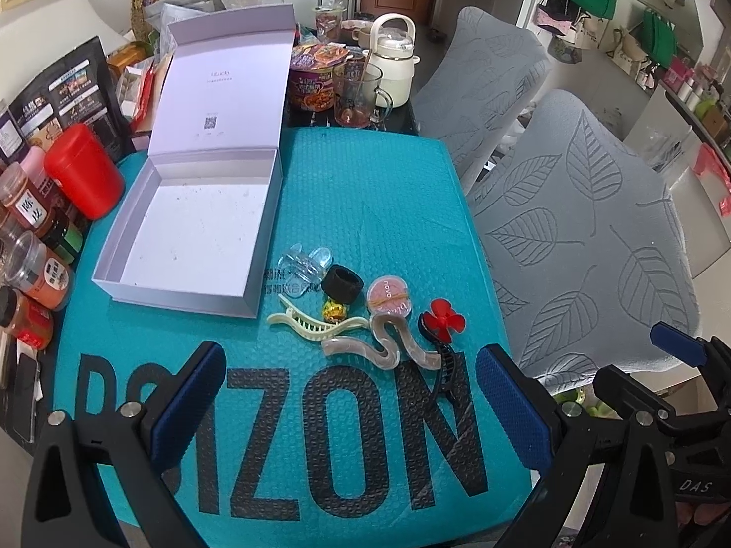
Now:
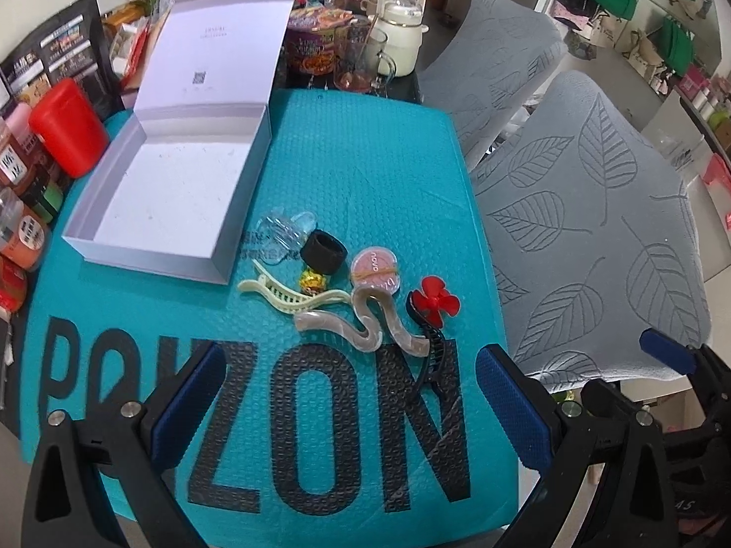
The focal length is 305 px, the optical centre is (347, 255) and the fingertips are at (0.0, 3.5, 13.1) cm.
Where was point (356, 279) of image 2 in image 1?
[373, 306]
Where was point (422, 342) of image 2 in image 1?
[434, 357]
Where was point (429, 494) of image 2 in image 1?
[451, 490]
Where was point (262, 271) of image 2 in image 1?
[289, 304]
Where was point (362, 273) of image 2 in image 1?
[378, 300]
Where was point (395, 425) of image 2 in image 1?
[416, 432]
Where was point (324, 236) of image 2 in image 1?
[342, 270]
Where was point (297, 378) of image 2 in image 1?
[326, 397]
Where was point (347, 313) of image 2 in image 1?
[366, 337]
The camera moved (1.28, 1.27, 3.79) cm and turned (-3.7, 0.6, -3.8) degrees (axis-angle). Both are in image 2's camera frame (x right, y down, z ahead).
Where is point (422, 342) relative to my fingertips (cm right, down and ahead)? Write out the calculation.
Match in image 1: (434, 357)
Lens distortion: small
Without the rotation = (434, 357) rotated by (3.7, -0.6, 3.8) degrees = (423, 341)
Disparity in x = 423 - 422 = 1 px, too small to triangulate
Depth ≈ 26.7 cm
Right of the camera ≈ 6.9 cm
Down from the camera ≈ 8.0 cm
From the fingertips = (right, down, depth) - fingertips = (6.9, 8.0, 26.7) - (0.0, 3.5, 13.1) = (6.9, 4.5, 13.6) cm
Between the fingers? no
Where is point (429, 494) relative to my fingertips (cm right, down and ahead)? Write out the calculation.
Match in image 1: (451, 490)
Lens distortion: too large to triangulate
Depth ≈ 21.7 cm
Right of the camera ≈ 7.9 cm
Down from the camera ≈ 22.8 cm
From the fingertips = (right, down, depth) - fingertips = (7.9, 22.8, 21.7) - (0.0, 3.5, 13.1) = (7.9, 19.3, 8.6) cm
Between the fingers? no
